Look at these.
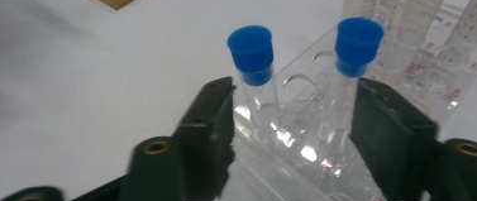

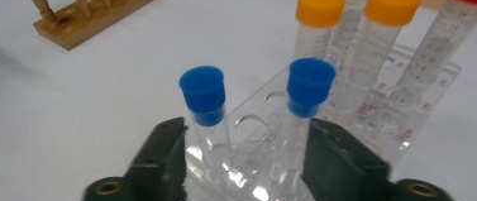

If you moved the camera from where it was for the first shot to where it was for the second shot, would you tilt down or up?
up
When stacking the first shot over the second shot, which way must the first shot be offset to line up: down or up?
down
